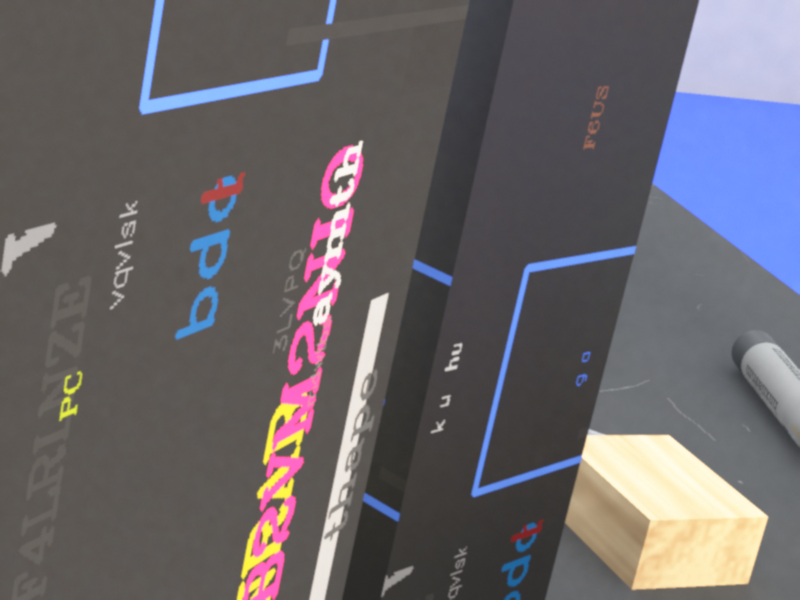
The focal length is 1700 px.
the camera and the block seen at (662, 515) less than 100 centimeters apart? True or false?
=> True
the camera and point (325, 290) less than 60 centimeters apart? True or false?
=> True
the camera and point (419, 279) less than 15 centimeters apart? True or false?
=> False
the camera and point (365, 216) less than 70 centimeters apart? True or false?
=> True
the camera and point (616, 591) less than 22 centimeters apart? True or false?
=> False
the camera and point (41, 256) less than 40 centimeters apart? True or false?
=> True
